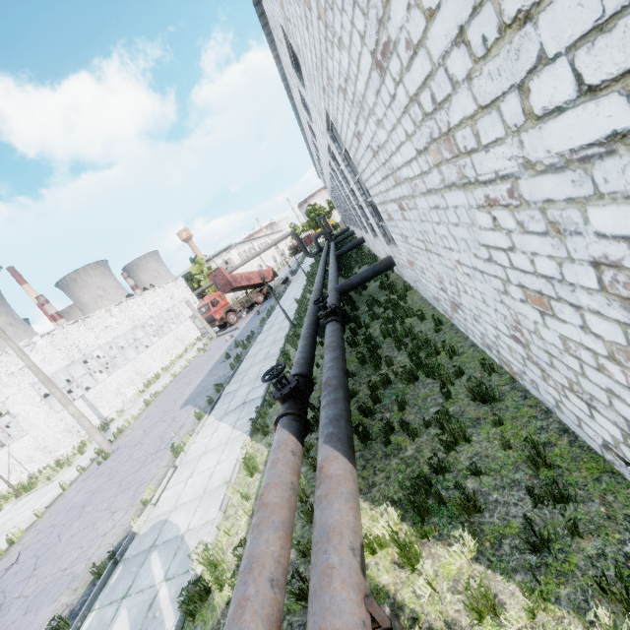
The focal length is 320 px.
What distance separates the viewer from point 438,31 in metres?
2.44

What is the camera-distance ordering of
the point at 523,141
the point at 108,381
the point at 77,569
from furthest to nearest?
1. the point at 108,381
2. the point at 77,569
3. the point at 523,141

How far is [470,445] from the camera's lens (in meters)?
4.98

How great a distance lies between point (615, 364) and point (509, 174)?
178 centimetres

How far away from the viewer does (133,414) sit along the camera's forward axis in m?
19.7

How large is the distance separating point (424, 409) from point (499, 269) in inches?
137

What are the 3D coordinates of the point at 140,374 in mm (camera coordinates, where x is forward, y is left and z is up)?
(28844, 15999, -5453)

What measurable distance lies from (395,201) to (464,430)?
5019 millimetres

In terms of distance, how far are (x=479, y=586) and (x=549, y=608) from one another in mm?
647

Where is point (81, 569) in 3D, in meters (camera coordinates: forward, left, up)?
(8.07, 5.99, -6.52)

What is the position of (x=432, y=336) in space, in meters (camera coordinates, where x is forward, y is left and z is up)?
(8.58, -3.20, -0.58)

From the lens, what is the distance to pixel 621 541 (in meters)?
3.10

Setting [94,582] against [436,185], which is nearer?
[436,185]

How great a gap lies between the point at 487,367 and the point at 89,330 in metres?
30.1

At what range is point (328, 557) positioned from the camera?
10.5 ft

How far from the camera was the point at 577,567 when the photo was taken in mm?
3117

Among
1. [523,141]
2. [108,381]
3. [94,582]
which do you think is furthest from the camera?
[108,381]

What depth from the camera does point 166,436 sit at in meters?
13.4

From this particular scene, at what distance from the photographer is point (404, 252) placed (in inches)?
399

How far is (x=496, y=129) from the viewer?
2406 mm

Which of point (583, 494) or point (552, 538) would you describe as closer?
point (552, 538)

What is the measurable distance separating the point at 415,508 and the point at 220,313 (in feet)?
98.1

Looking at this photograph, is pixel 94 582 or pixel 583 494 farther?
pixel 94 582
